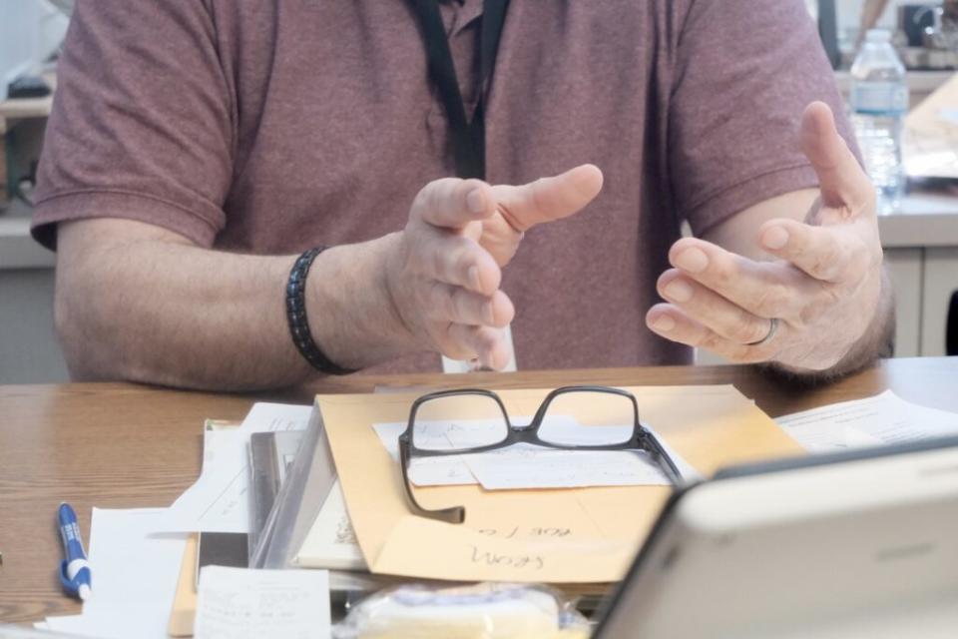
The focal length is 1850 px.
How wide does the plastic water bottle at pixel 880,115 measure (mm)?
58 millimeters
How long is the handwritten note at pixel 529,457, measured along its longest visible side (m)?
0.170 meters
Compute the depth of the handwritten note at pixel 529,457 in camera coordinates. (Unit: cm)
101.7 centimeters
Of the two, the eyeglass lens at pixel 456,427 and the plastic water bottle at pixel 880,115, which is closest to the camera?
The eyeglass lens
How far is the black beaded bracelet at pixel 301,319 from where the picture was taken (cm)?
122.8 centimeters
